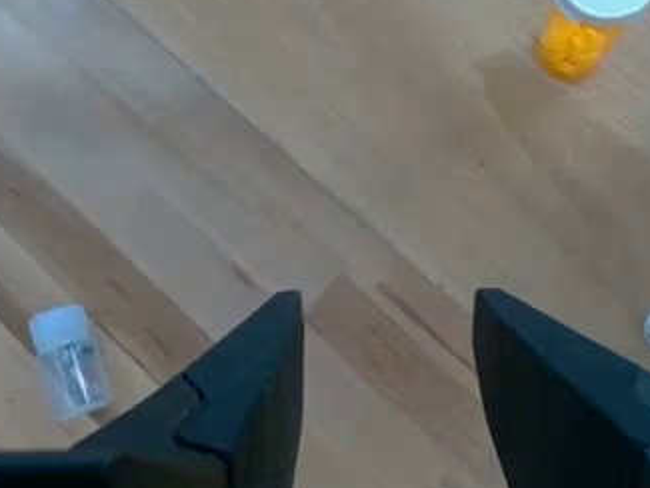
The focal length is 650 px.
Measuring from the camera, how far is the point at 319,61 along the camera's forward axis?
0.790ft

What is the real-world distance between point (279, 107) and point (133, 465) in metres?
0.214

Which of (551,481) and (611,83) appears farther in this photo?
(611,83)

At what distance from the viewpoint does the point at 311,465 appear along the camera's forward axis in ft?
1.249

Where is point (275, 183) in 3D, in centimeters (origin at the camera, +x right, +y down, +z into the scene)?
(-3.0, -3.8, 39.4)

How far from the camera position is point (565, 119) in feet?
0.734

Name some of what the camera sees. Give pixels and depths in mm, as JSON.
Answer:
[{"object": "orange bottle", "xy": [595, 7], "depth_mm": 164}]

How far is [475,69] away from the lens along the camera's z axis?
0.756ft

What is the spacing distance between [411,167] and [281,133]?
50 millimetres

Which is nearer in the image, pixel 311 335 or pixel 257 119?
pixel 257 119

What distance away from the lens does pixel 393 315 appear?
0.378 meters

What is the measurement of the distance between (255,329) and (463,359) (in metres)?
0.298

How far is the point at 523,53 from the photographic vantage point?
0.228m

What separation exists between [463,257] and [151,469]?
0.196 meters

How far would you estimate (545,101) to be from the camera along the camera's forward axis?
0.225 m

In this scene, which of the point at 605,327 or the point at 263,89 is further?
the point at 263,89

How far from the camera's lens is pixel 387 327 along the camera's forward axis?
0.378 meters

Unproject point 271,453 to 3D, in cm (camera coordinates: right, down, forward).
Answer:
(-0.6, 2.4, 7.6)
